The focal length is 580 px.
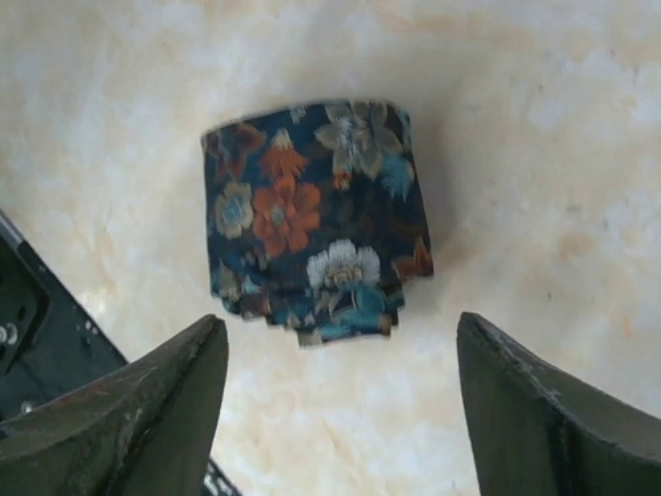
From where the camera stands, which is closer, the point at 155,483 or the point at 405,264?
the point at 155,483

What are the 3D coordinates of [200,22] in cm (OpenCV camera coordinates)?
(-7.0, -12.3, 31.6)

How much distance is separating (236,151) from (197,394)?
13.3cm

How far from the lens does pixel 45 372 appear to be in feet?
1.240

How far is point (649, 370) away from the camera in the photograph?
215 millimetres

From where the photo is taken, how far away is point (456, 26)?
24.8cm

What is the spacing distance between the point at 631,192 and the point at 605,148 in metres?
0.020

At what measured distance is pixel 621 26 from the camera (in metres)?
0.216

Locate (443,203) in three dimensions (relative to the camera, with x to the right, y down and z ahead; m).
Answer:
(0.050, -0.020, 0.253)

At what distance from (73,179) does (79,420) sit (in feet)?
1.048

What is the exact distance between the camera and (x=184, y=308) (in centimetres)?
32.6

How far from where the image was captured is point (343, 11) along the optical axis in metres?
0.274

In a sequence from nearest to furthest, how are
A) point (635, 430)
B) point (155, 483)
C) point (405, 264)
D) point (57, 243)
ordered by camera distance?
point (635, 430) → point (155, 483) → point (405, 264) → point (57, 243)

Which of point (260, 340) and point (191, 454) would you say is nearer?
point (191, 454)

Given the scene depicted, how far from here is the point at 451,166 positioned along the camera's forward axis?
25.1 centimetres

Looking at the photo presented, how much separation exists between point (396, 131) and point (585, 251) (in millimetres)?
89

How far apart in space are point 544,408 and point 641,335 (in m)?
0.158

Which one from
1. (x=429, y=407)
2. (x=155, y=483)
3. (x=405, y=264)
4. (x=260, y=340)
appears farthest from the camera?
(x=260, y=340)

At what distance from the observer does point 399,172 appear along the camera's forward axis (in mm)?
221

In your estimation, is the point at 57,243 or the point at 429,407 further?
the point at 57,243

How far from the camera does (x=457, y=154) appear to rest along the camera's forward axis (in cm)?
24.9

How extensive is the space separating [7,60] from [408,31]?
0.290 metres

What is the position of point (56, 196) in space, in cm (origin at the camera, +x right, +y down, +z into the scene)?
(-17.5, -3.3, 37.5)
